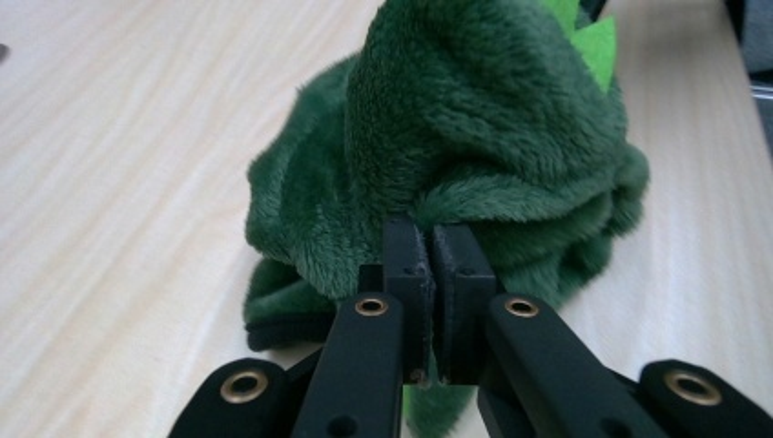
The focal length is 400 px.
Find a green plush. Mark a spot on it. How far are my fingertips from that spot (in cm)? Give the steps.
Where the fingertips would meet: pixel (420, 245), depth ≈ 11.4 cm
Green plush: pixel (458, 126), depth ≈ 9.1 cm
Ahead = object depth - fingertip depth = 9.1 - 11.4 = -2.3 cm
Right of the fingertips ≈ 0.7 cm
Down from the fingertips ≈ -2.9 cm
Distance = √(ahead² + right² + down²) = √((-2.3)² + 0.7² + (-2.9)²) = 3.8 cm
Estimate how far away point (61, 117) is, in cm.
25.2
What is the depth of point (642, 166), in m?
0.12
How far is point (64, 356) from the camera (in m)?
0.16
